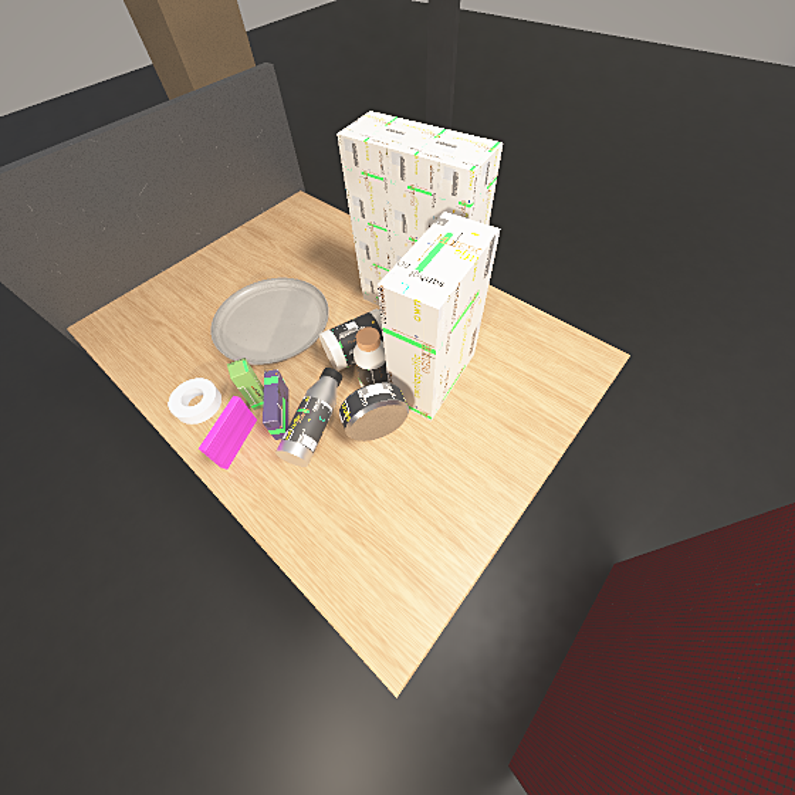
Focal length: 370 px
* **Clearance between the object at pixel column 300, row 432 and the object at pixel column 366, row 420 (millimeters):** 23
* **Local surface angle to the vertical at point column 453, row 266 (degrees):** 90
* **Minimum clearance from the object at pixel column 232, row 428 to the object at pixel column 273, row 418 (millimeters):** 26
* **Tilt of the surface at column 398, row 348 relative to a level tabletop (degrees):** 90
